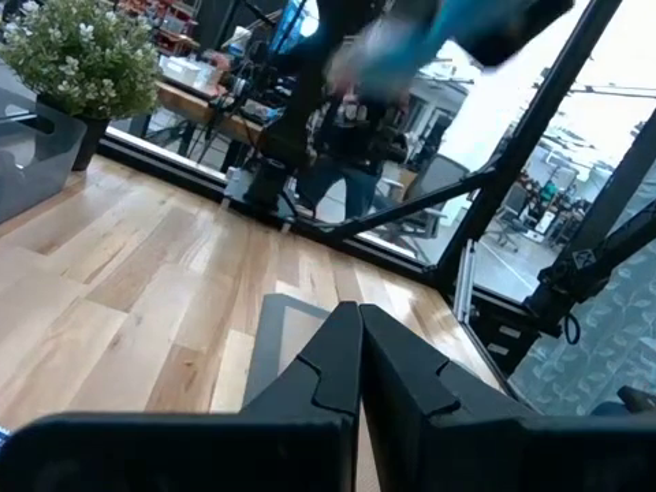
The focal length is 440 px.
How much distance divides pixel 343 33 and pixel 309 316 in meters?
0.37

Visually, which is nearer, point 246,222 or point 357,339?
point 357,339

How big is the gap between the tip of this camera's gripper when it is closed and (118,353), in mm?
291

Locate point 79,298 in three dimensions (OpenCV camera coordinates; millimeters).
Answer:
(-212, 45, 374)

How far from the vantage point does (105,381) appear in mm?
307

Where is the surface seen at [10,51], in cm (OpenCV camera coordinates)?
(-34.7, -21.3, 47.8)

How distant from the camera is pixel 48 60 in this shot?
47.8 cm

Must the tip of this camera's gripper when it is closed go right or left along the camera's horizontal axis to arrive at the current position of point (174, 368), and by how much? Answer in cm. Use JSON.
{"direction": "left", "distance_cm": 13.1}

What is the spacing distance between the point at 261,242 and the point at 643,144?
96.6 cm

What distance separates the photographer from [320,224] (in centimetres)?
76.4

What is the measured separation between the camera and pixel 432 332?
635 mm

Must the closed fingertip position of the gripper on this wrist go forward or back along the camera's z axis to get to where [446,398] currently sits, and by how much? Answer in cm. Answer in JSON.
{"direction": "back", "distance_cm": 4.8}

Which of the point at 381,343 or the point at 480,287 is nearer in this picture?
the point at 381,343

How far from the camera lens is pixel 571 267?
830 mm

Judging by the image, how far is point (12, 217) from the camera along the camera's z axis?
0.44 meters

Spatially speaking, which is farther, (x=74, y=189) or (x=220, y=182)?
(x=220, y=182)

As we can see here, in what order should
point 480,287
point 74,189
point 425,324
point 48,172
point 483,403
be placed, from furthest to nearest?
1. point 480,287
2. point 425,324
3. point 74,189
4. point 48,172
5. point 483,403

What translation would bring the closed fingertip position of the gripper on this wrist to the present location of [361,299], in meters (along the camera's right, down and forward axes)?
(0.038, 0.056, 0.517)

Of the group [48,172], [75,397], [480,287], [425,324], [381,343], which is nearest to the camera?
[381,343]

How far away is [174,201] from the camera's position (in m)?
0.65

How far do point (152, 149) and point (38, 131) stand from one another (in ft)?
0.72

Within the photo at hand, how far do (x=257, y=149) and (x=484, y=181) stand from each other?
1.286 feet

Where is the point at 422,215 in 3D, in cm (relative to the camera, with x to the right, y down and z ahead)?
(17.7, -5.7, 82.4)

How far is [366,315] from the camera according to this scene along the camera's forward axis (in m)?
0.10

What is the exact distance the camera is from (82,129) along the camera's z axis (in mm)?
511

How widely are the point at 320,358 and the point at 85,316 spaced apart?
0.35 metres

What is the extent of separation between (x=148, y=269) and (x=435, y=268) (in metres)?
0.52
